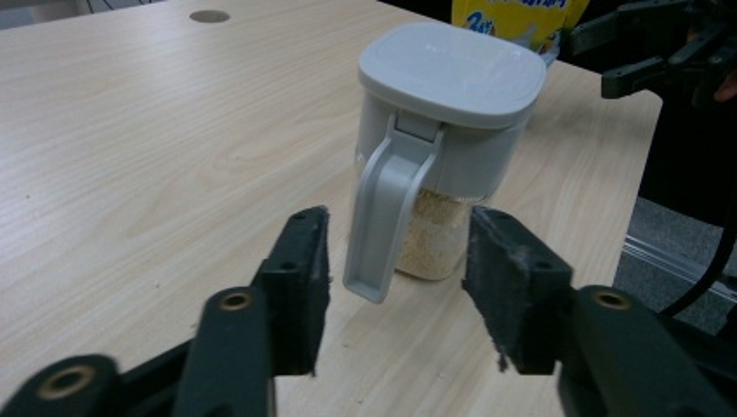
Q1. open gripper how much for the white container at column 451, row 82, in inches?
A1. 2.6 in.

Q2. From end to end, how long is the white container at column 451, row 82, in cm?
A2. 13.9 cm.

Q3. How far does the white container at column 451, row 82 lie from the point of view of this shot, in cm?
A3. 14.9 cm.

